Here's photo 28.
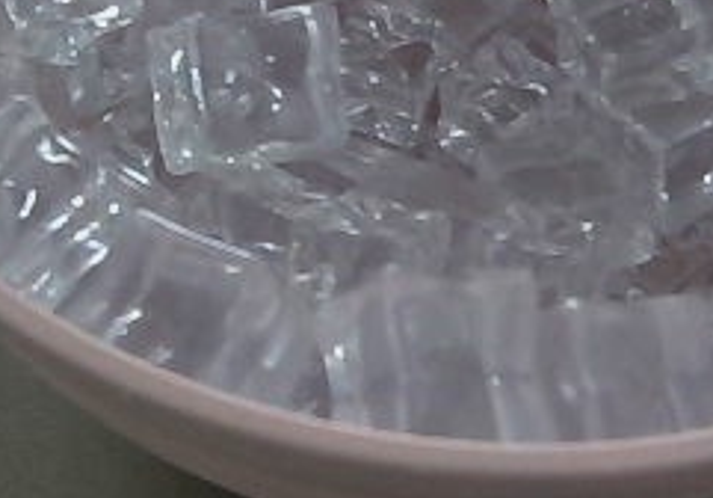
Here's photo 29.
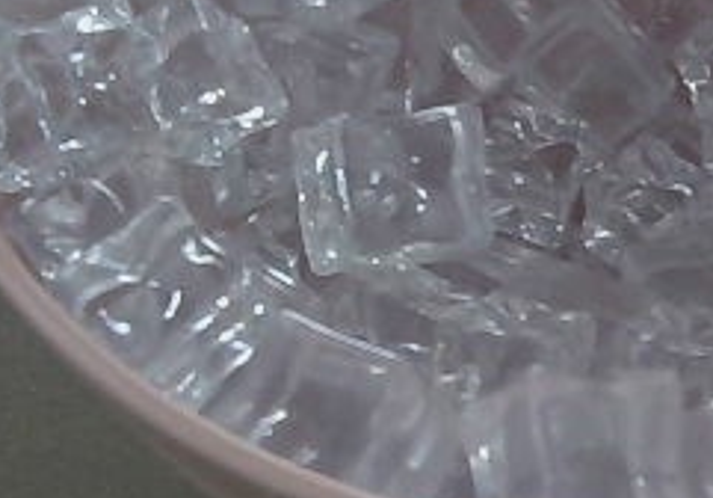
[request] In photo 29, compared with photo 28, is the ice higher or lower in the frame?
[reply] lower
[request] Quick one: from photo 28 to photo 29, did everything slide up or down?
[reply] down
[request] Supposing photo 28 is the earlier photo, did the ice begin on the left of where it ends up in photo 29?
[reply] yes
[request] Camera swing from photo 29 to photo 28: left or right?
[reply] right
